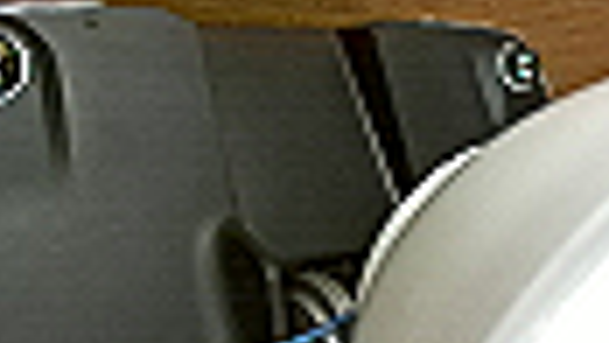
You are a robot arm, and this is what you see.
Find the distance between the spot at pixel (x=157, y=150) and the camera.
491 millimetres
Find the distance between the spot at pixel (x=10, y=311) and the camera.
408 millimetres
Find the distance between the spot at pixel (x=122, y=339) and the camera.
430 millimetres
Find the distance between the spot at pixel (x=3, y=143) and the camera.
438 millimetres
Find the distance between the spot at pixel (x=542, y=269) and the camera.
163 millimetres
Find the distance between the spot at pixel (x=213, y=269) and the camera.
473 millimetres
